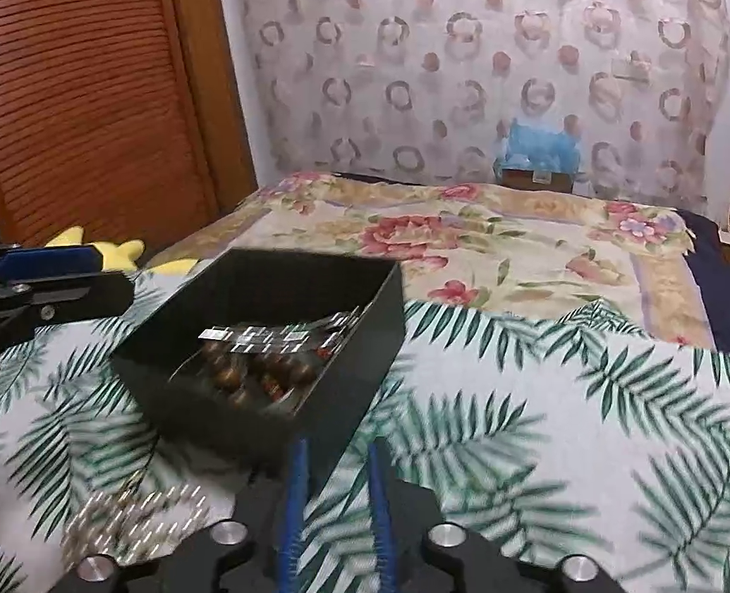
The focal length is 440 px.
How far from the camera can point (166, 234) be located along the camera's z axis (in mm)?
1206

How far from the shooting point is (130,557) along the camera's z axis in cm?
15.7

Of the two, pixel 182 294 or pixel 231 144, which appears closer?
pixel 182 294

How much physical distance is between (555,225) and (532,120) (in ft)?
3.069

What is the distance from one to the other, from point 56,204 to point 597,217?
142.5 centimetres

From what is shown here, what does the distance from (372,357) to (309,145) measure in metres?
2.177

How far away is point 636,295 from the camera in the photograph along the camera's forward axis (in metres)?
0.784

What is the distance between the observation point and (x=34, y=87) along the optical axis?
2.349 ft

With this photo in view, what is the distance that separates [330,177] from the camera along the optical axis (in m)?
1.472

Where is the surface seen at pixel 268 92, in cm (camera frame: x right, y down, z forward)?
(-49.8, -111.1, 212.3)

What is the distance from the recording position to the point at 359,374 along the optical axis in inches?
8.37

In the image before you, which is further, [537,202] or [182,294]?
[537,202]

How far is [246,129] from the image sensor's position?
7.428ft

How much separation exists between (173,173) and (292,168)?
3.893ft

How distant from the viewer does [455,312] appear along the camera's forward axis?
0.301 metres

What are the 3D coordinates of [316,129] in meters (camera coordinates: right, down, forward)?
(-0.241, -0.878, 2.147)

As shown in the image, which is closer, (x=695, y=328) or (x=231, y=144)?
(x=695, y=328)
